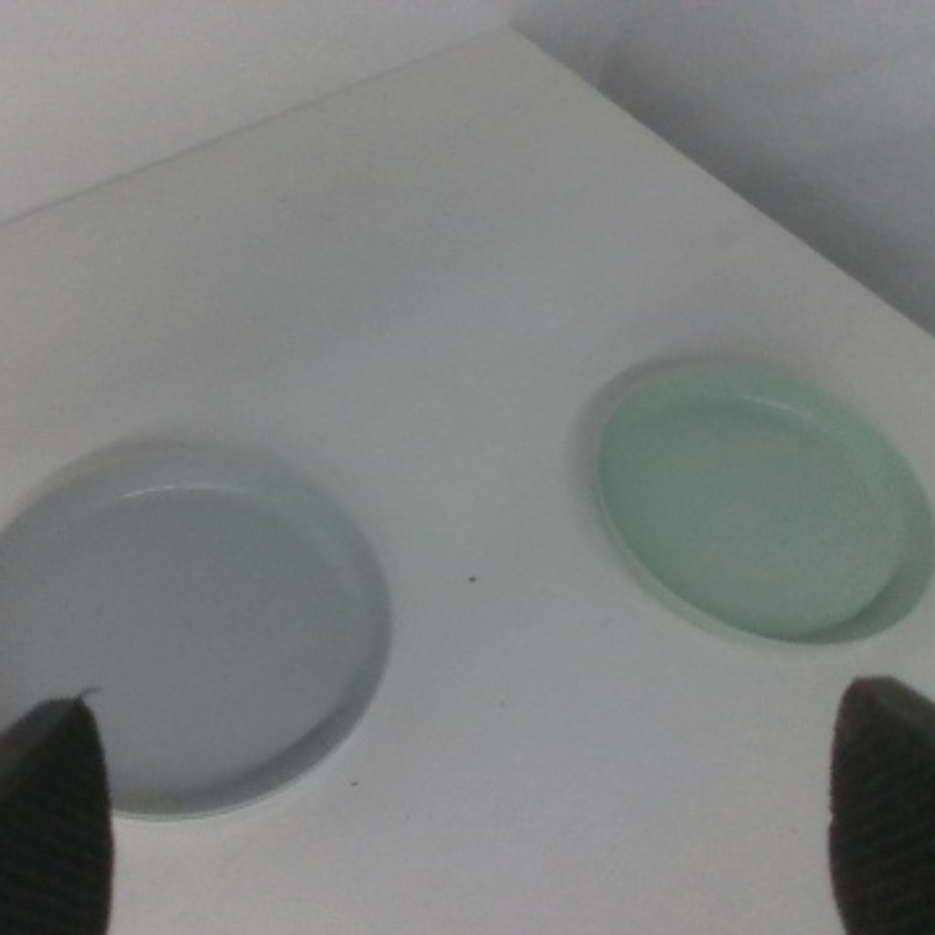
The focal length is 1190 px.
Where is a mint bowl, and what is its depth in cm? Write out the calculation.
Pixel: (762, 500)
Edges: (594, 410), (923, 590)
Size in the image = √((923 − 594)² + (590 − 410)²) = 375 px
True size ≈ 19.7 cm
Depth = focal length × true size / size in the image = 1190 × 19.7 / 375 = 62.5 cm
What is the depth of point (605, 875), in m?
0.511
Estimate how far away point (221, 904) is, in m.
0.480
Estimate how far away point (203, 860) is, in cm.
48.9
